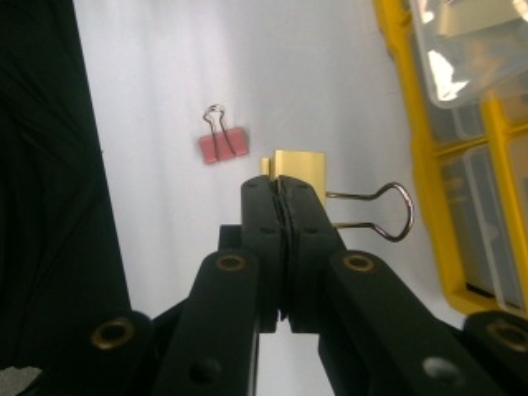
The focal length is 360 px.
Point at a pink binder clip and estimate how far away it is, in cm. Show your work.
Pixel: (223, 144)
Endpoints: (200, 137), (239, 127)
Size in pixels = √((239 − 200)² + (137 − 127)²) = 40 px
Real size ≈ 3.7 cm
Distance from the camera = focal length × real size ÷ size in pixels = 360 × 3.7 ÷ 40 = 33.3 cm
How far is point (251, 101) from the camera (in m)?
0.35
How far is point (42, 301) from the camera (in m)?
0.42
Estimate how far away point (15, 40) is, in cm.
41.5
